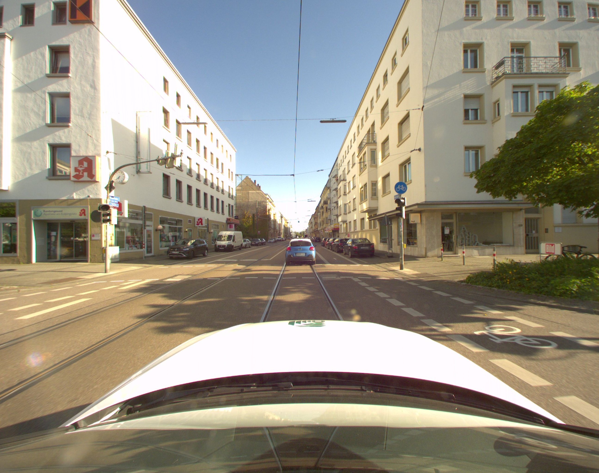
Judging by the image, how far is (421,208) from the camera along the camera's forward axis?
13.8 metres

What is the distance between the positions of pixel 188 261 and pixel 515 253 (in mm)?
21367

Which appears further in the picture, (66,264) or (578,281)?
(66,264)

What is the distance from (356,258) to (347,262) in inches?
101

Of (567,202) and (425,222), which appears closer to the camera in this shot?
(567,202)

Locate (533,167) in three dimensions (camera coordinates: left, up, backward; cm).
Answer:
(-710, 205, -691)

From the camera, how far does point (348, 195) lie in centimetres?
3678

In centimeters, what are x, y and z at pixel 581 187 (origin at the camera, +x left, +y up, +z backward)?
(-725, 122, -585)

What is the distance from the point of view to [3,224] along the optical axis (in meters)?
13.7

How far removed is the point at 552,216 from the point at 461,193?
5.90 m

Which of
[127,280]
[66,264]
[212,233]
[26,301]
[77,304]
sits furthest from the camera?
[212,233]

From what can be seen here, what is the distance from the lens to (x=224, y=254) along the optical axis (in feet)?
74.8

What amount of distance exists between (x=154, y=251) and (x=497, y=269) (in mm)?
21762

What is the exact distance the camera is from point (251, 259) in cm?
1647

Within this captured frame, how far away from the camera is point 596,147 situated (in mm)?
5346

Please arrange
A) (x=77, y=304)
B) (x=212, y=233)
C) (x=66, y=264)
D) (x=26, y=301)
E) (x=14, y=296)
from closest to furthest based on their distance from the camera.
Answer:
(x=77, y=304), (x=26, y=301), (x=14, y=296), (x=66, y=264), (x=212, y=233)

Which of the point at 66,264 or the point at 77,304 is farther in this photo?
the point at 66,264

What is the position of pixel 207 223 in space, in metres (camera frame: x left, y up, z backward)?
(10.94, 1.30, -25.45)

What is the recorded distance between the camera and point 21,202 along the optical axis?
13.7 meters

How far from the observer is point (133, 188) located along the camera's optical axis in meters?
16.5

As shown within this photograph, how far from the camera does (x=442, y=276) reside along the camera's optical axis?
850 centimetres

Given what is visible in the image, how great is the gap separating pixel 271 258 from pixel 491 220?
1631 cm

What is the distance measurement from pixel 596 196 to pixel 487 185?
2591 mm
